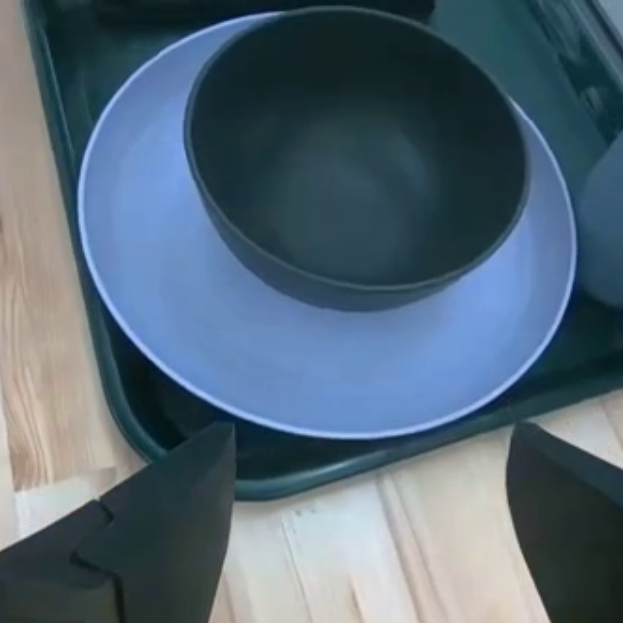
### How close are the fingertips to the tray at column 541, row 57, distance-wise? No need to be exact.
roughly 406 millimetres

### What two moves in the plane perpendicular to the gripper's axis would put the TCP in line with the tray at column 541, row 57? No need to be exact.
right by 147 millimetres, up by 94 millimetres

